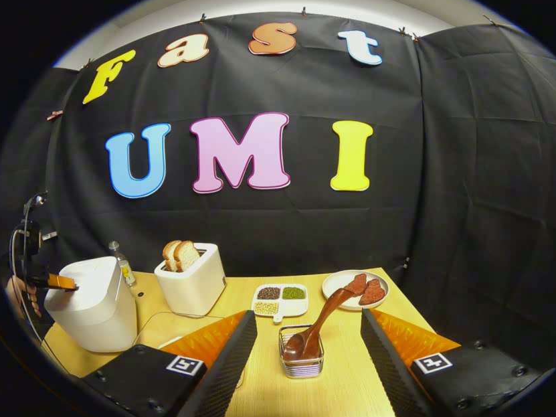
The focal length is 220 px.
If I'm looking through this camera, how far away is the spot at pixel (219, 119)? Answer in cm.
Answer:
I'd say 70.1cm.
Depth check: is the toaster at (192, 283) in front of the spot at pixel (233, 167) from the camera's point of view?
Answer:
Yes
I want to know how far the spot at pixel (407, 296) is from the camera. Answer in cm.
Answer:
Roughly 85.2cm from the viewpoint.
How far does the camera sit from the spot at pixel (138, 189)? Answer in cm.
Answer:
About 71.1cm from the camera.
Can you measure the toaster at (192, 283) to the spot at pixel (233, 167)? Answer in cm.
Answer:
Looks like 46.1cm.
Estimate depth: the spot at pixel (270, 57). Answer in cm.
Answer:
65.7cm, roughly.
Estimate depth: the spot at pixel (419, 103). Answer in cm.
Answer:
72.1cm, roughly.
